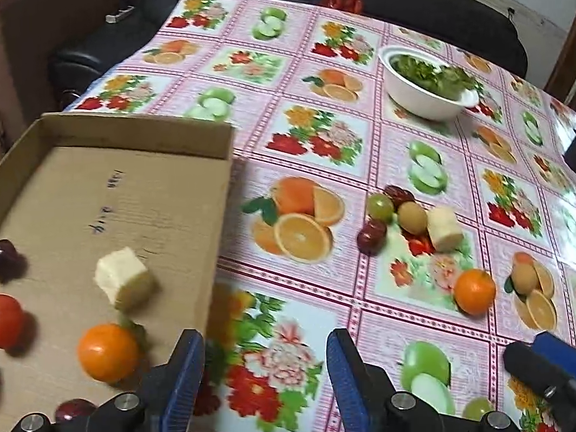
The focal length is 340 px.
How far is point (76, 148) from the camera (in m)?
0.288
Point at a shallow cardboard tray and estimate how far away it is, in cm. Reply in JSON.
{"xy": [172, 134], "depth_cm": 28.1}
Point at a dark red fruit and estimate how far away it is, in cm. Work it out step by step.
Location: (371, 236)
Endpoints: (363, 254), (380, 220)
Apparent span = √((380 - 363)² + (254 - 220)²) = 38 px
True span ≈ 3.0 cm
Distance = focal length · true span / apparent span = 340 · 3.0 / 38 = 26.8 cm
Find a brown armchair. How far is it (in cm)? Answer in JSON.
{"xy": [27, 15], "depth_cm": 75.2}
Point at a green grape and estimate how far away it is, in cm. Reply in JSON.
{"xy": [380, 205], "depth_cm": 26.6}
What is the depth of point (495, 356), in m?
0.209
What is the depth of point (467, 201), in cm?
30.4
